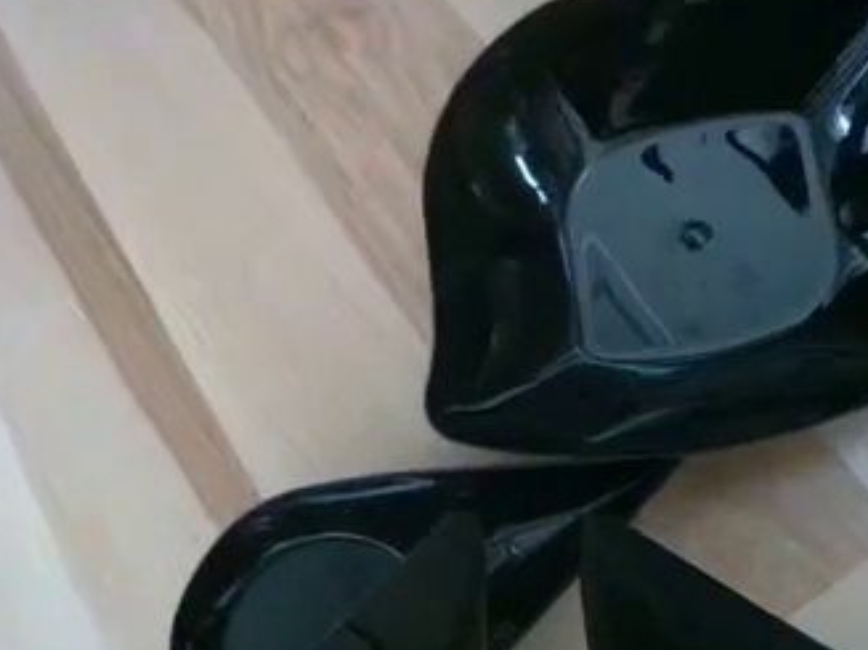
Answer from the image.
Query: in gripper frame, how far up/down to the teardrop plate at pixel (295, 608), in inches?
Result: Down 0.9 in.
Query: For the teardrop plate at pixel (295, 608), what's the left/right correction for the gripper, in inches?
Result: Left 1.4 in.
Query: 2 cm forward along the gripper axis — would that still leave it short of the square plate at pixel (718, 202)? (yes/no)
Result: Yes.
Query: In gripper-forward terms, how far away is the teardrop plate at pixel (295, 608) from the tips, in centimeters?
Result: Around 1.7 cm.
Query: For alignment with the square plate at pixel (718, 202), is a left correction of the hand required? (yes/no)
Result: No.
